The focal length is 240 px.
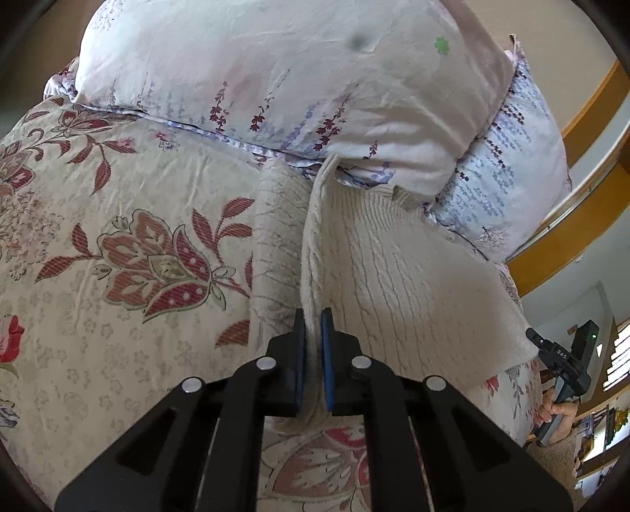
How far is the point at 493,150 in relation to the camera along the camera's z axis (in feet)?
0.974

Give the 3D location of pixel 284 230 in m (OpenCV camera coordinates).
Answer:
(-0.020, -0.019, 0.167)

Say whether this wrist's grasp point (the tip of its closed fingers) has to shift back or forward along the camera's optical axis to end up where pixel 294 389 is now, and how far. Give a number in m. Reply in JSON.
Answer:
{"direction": "back", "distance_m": 0.063}

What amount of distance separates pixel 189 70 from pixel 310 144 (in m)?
0.132

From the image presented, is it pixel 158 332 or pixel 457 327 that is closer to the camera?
pixel 158 332

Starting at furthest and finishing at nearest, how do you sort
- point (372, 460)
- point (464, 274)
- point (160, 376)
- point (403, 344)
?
point (464, 274), point (403, 344), point (160, 376), point (372, 460)

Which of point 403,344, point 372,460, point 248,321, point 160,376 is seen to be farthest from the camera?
point 403,344

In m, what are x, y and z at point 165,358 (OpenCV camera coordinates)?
(-0.074, 0.050, 0.098)

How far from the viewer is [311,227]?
0.164 m

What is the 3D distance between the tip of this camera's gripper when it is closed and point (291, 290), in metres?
0.026

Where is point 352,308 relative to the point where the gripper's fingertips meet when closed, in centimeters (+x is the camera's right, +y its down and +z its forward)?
(2.6, -0.1, 2.9)

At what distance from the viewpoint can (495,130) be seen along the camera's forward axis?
0.279m

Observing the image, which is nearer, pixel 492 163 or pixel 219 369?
pixel 219 369

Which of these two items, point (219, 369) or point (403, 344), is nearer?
point (219, 369)

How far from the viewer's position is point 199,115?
16.8 cm

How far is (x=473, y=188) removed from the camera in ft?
1.113

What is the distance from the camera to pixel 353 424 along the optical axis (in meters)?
0.123

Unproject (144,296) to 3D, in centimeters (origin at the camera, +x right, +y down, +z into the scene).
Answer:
(-9.3, 2.1, 10.8)

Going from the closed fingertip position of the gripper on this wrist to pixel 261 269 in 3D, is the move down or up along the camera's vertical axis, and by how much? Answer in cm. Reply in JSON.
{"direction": "up", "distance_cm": 2.8}

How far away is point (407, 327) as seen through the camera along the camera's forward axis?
0.581 ft

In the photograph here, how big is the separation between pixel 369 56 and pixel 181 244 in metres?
0.202

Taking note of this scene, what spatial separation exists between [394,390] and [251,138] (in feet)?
0.735

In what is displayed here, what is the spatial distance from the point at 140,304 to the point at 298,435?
112 millimetres

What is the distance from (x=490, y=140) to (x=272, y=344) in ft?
1.435

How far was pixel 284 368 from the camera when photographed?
76 mm

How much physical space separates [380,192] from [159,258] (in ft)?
0.754

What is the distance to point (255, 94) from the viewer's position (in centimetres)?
15.9
